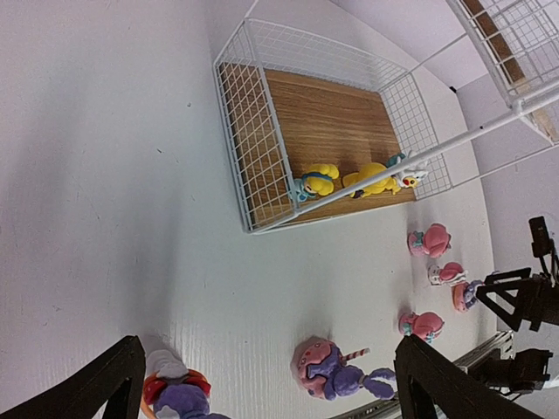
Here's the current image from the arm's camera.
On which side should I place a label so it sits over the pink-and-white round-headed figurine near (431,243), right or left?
Right.
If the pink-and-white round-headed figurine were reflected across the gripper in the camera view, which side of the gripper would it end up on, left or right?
Left.
